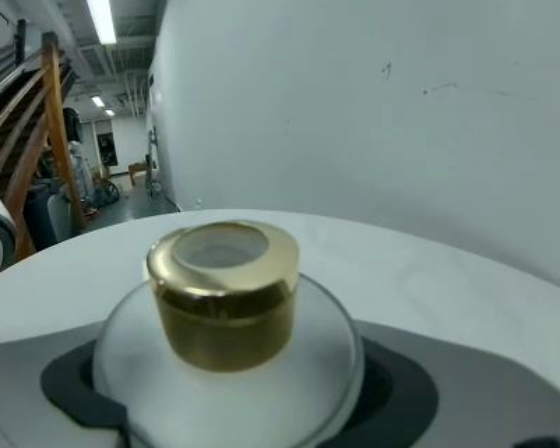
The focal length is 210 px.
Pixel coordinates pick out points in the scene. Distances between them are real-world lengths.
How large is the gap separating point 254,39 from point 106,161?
5.263 meters

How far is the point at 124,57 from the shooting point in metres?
2.148

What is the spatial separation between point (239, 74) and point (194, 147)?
743 millimetres

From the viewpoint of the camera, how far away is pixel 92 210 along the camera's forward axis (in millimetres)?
2114

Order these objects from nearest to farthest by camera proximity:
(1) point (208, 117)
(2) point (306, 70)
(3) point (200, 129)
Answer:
(2) point (306, 70)
(1) point (208, 117)
(3) point (200, 129)

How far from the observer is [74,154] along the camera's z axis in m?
1.807

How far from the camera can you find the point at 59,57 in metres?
1.338

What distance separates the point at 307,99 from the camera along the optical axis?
406 millimetres

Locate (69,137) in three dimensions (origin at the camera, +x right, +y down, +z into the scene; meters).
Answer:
(-3.143, -1.347, 2.048)

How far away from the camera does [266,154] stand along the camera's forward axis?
0.583 meters

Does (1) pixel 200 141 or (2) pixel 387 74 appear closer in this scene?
(2) pixel 387 74

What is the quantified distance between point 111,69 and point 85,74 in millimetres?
534

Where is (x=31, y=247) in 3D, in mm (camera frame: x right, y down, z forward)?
(-1850, 218, 909)

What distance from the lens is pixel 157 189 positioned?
359.6 cm

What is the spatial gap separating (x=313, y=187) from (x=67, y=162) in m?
2.615

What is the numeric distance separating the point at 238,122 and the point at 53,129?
2341mm

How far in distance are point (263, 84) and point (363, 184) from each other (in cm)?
38.9

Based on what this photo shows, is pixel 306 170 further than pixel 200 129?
No

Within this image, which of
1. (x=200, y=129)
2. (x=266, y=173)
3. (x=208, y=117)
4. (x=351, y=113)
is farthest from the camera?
(x=200, y=129)

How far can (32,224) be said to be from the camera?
39.23 inches

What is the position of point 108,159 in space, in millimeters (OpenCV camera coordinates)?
(-3988, -1539, 3785)

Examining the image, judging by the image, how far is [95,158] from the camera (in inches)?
141.92

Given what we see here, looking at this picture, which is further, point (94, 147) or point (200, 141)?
point (94, 147)
